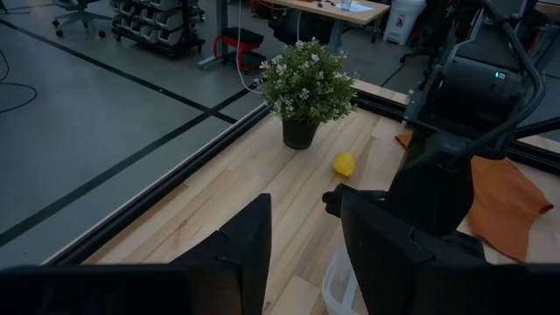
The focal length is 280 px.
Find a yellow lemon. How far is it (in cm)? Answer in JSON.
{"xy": [345, 161], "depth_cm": 56.1}
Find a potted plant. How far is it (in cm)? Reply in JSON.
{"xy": [306, 86], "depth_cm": 50.5}
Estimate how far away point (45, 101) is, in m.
2.228
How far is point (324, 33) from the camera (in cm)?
261.2
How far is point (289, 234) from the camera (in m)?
0.454
